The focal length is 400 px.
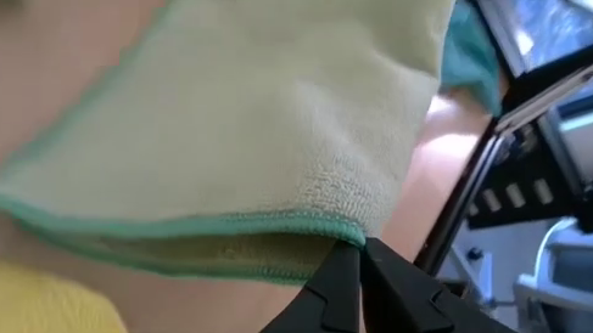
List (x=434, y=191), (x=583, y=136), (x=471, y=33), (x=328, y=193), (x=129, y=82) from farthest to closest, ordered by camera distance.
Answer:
(x=583, y=136), (x=471, y=33), (x=434, y=191), (x=129, y=82), (x=328, y=193)

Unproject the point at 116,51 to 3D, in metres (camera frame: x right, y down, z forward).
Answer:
(-0.103, -0.066, 0.236)

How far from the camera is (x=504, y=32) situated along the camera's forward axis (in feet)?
1.888

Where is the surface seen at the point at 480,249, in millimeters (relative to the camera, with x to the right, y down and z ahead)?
(785, 356, 1620)

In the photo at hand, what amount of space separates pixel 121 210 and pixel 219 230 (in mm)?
98

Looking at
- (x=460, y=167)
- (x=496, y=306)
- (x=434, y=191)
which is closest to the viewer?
(x=434, y=191)

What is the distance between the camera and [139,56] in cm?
24.2

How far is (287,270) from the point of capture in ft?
0.414

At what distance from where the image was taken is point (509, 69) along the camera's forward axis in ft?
1.892

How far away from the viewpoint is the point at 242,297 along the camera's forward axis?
24.3 centimetres

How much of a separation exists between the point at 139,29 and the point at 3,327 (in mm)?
173

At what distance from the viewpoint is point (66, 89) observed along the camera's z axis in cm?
21.4

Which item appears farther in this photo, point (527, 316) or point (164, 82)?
point (527, 316)

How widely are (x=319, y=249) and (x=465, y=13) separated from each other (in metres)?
0.486

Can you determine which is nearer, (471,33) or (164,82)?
(164,82)

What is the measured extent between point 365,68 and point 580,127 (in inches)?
127.81

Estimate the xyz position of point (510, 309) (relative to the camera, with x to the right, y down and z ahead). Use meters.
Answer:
(0.808, 0.539, 1.406)

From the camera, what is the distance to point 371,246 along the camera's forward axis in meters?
0.095

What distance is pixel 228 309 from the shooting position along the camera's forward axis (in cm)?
23.4

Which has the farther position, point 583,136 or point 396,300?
point 583,136

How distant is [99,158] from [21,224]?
0.046m

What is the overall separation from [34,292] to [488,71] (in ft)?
1.739

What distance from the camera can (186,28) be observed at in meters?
0.260
